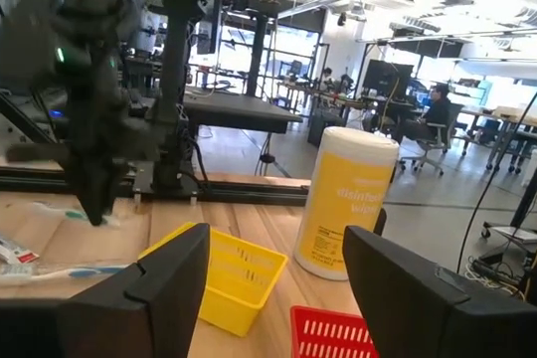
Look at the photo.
### Before grasping the red basket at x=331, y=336, what lateral and vertical alignment move is needed?
Getting the TCP in line with the red basket takes 7.1 cm to the right and 21.6 cm down.

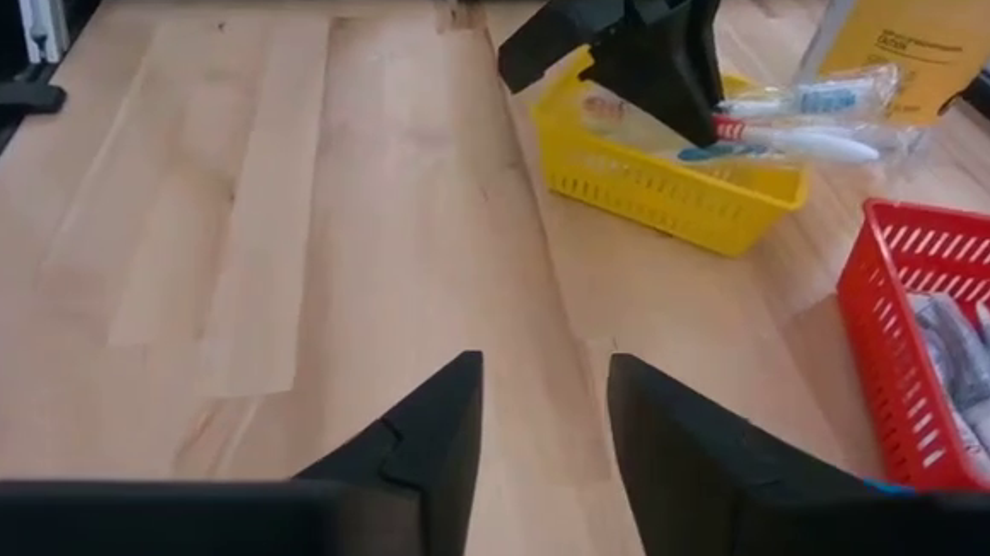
### Before grasping the small white toothpaste tube at x=980, y=391, what lateral and vertical alignment move is needed?
Getting the TCP in line with the small white toothpaste tube at x=980, y=391 takes 21.1 cm to the right and 8.4 cm down.

